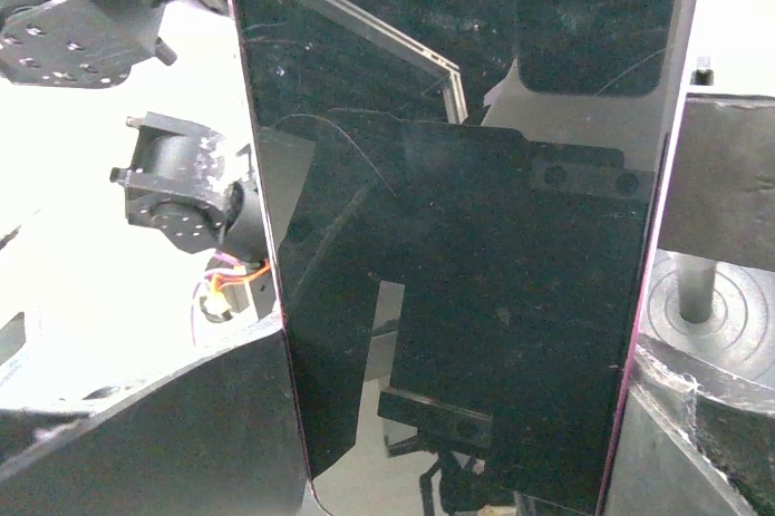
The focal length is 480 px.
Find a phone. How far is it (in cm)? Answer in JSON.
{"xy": [466, 221], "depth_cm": 8.0}
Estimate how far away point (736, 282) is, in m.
0.281
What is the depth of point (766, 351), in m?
0.261
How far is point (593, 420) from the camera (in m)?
0.088
